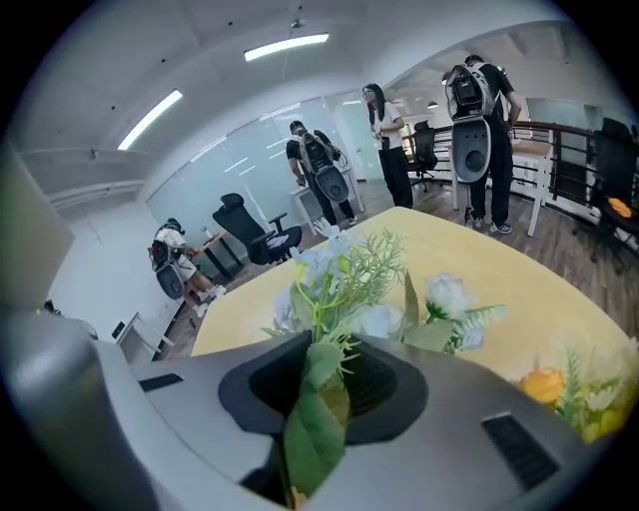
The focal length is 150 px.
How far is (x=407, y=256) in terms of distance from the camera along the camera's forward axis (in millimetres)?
259

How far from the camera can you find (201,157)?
7.700 ft

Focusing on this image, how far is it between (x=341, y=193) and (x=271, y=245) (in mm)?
1090

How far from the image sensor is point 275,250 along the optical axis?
1.46 metres

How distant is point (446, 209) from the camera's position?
1.63 m

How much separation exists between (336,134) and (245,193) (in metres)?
2.45

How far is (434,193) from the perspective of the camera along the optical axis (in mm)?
2109

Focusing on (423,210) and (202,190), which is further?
(202,190)

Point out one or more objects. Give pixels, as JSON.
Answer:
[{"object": "blooms", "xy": [330, 269]}]

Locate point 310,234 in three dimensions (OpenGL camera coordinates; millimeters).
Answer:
(-238, 450, -2829)

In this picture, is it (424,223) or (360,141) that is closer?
(424,223)

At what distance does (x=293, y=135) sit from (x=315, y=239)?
160.4cm

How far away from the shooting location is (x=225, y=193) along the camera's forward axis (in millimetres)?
2798

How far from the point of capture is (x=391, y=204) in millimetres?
2486

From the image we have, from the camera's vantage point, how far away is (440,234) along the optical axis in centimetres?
26.1

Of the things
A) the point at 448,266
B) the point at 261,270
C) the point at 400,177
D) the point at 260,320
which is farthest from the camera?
the point at 261,270

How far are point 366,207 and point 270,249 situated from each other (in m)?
2.14

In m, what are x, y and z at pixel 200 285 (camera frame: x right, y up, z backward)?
(-2.007, -0.461, -2.068)
